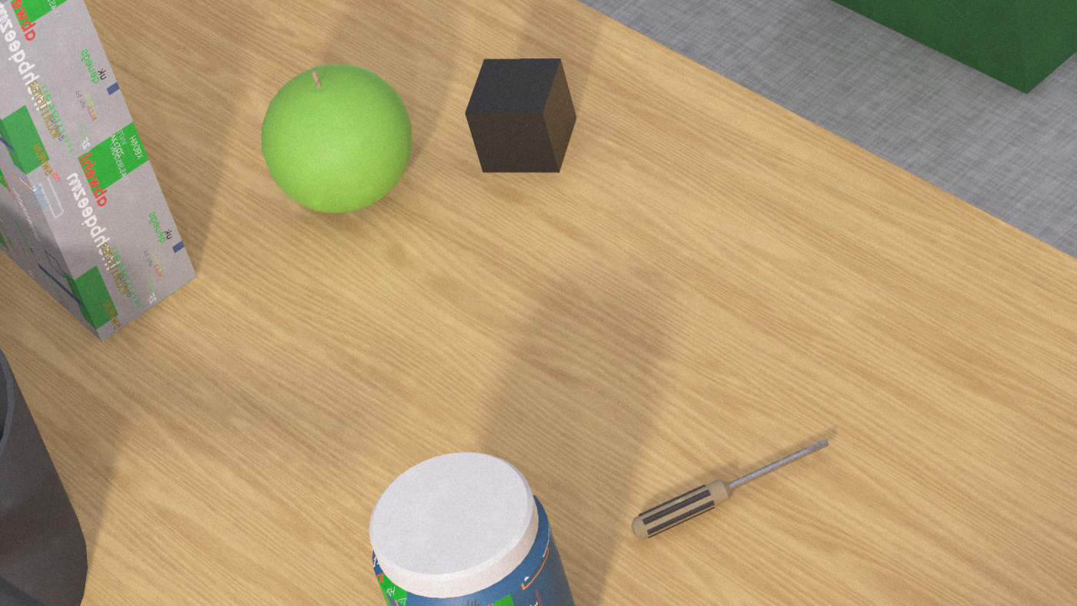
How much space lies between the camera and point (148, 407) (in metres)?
1.463

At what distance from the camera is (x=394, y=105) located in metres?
1.504

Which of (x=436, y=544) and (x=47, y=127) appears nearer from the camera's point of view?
(x=436, y=544)

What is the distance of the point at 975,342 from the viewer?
1.376m

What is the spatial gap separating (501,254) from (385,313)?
0.067 metres

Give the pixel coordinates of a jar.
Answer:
(465, 537)

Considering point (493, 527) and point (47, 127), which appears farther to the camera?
point (47, 127)

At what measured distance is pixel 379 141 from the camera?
1491 millimetres

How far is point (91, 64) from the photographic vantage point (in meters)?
1.414

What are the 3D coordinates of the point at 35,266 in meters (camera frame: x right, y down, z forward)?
(-0.263, -0.019, 1.525)

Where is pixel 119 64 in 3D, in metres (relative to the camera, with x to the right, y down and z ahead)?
(-0.240, -0.137, 1.667)

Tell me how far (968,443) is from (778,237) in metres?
0.173

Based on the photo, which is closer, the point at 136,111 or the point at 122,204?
the point at 122,204

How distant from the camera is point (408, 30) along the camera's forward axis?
1.633 metres

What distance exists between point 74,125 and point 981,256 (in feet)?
1.467

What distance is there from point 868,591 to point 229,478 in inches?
12.84

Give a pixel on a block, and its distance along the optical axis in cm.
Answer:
(521,115), 149.8 cm

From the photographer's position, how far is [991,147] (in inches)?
95.65

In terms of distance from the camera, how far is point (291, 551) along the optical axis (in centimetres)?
137.4
